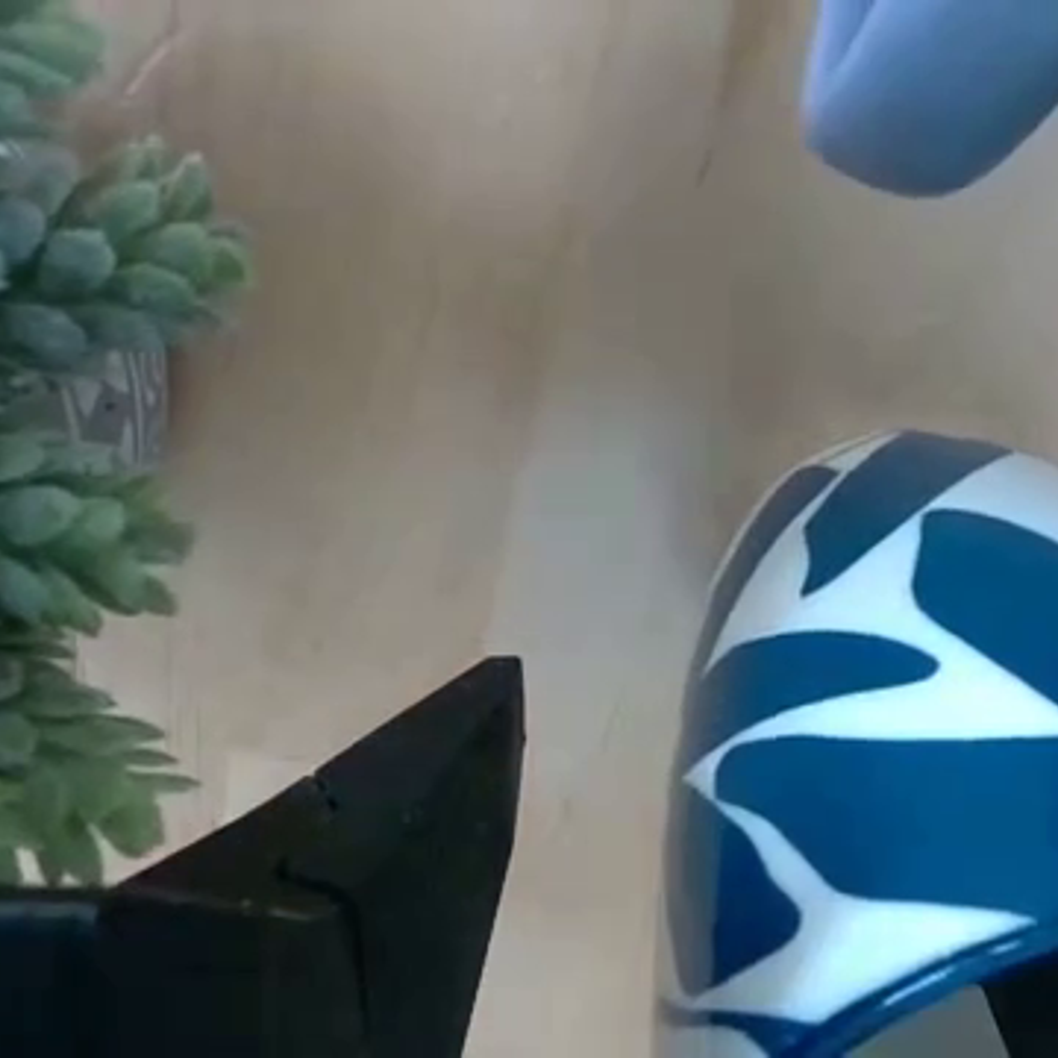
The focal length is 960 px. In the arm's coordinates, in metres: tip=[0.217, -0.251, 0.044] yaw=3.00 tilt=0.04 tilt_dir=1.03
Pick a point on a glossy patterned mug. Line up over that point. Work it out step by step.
Glossy patterned mug: pixel (1021, 733)
Where the gripper would land: (707, 526)
Gap right in the picture ≈ 0.020 m
Gap up in the picture ≈ 0.019 m, after correcting for the viewing angle (in raw pixels, the point is below the landing spot)
Picture right, in the arm's axes = (cos(yaw), sin(yaw)) = (cos(3.00), sin(3.00)) = (-0.990, 0.141)
Picture up, in the arm's axes = (-sin(yaw), cos(yaw)) = (-0.141, -0.990)
Move = gap right × picture right + gap up × picture up = 0.020 × (-0.990, 0.141) + 0.019 × (-0.141, -0.990) = (-0.022, -0.016) m
New position = tip + move = (0.217, -0.251) + (-0.022, -0.016) = (0.195, -0.267) m
Distance to move = √((-0.022)² + (-0.016)²) = 0.027 m
Lined up already (within 0.02 m)? 0.027 ≥ 0.02, so no
